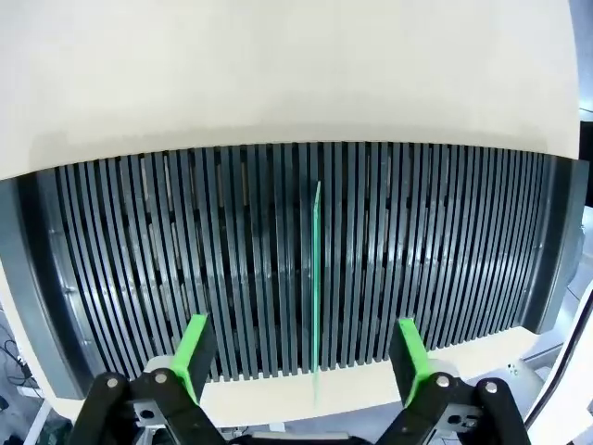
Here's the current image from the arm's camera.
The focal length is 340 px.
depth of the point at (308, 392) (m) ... 0.288
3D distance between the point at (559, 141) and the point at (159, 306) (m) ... 0.396
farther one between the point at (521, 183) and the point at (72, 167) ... point at (521, 183)
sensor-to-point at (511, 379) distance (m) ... 0.576
